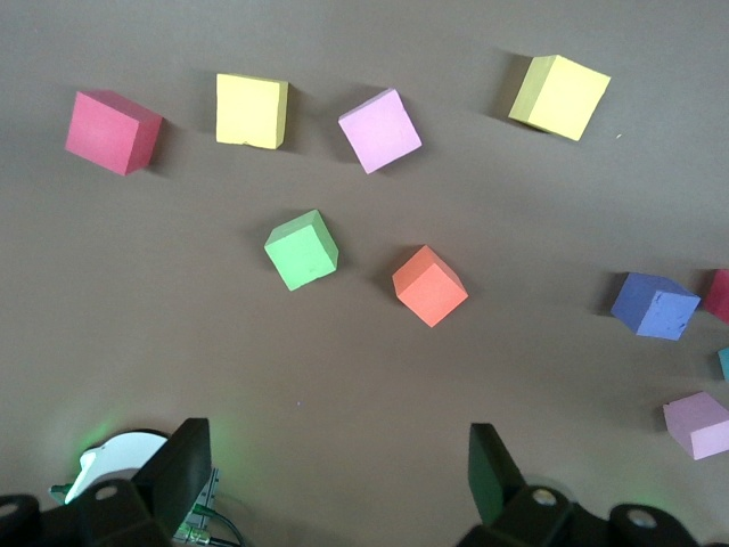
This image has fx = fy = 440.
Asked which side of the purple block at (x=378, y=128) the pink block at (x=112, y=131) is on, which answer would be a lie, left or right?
Right.
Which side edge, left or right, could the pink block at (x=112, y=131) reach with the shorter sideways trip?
Left.
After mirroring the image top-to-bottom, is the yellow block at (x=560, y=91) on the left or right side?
Right.
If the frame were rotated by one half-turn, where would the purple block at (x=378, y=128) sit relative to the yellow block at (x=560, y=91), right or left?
Right.
